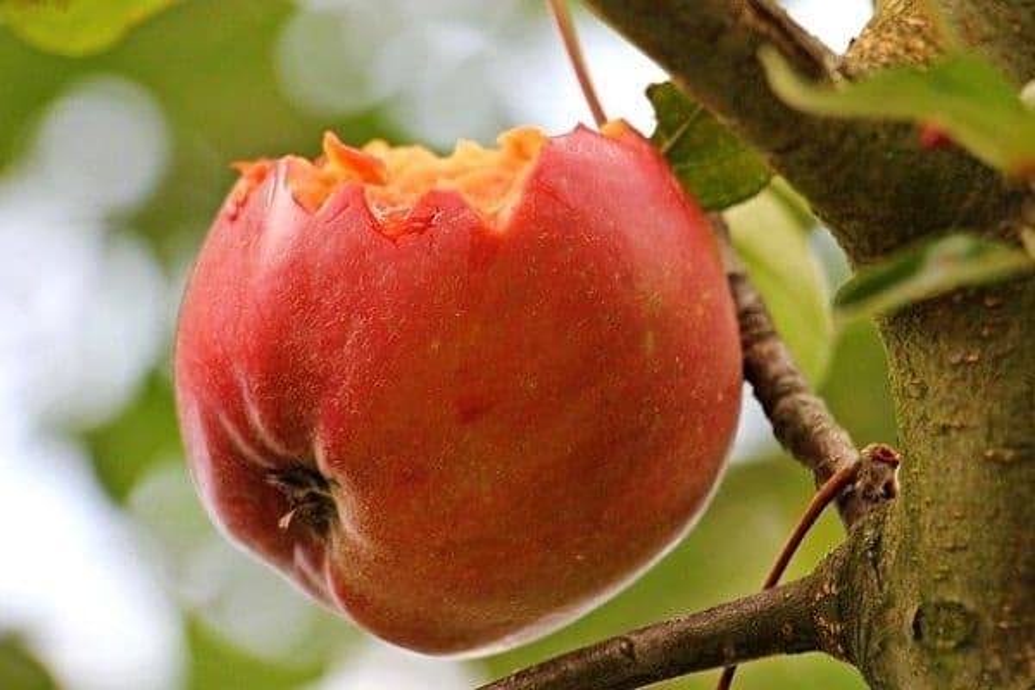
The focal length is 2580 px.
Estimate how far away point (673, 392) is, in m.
0.340
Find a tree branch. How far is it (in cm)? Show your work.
Position in the image: (799, 397)
Opposite edges: (709, 218), (865, 511)
Size in pixels = sqrt((865 - 709)^2 + (511 - 218)^2) = 332 px
Actual size ≈ 4.9 cm
Distance from the camera = focal length * actual size / size in pixels = 2580 * 4.9 / 332 = 38.1 cm
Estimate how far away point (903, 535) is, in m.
0.311
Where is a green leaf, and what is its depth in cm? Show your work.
Position in the image: (787, 275)
Opposite edges: (756, 197), (821, 378)
Size in pixels = sqrt((821 - 756)^2 + (378 - 197)^2) = 192 px
Actual size ≈ 3.4 cm
Distance from the camera = focal length * actual size / size in pixels = 2580 * 3.4 / 192 = 45.7 cm
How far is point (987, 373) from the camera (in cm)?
30.1
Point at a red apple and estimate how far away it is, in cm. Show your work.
Position in the image: (461, 378)
Opposite edges: (181, 409), (735, 347)
Size in pixels = sqrt((735 - 181)^2 + (409 - 347)^2) = 557 px
Actual size ≈ 7.3 cm
Distance from the camera = focal length * actual size / size in pixels = 2580 * 7.3 / 557 = 33.8 cm
